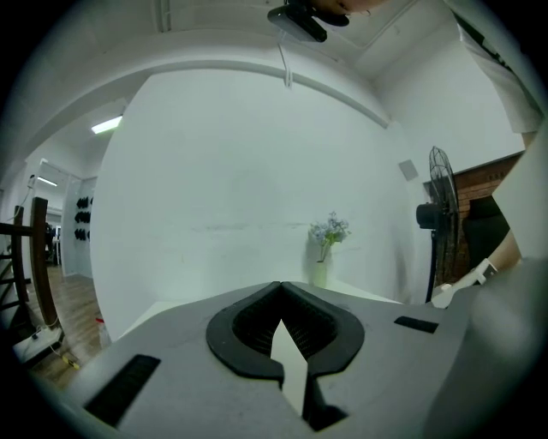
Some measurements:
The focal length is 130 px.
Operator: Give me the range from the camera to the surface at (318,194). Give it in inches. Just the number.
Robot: 24.2
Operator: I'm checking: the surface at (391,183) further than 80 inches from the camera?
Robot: no
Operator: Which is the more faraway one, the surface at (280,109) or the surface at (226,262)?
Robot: surface at (280,109)
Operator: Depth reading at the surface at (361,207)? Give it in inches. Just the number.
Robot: 27.7
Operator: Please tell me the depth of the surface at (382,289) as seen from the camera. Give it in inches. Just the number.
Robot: 27.9
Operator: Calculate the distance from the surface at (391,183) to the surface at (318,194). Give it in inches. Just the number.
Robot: 33.3
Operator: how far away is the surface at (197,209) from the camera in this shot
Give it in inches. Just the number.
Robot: 17.6
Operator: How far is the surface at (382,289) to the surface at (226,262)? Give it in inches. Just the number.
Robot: 40.9
